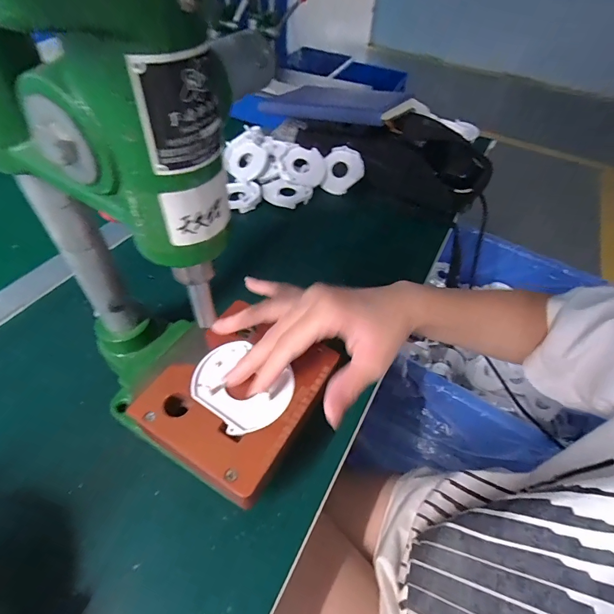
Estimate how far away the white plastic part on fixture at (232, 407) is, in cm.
25.3
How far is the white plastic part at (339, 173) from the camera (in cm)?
53.3
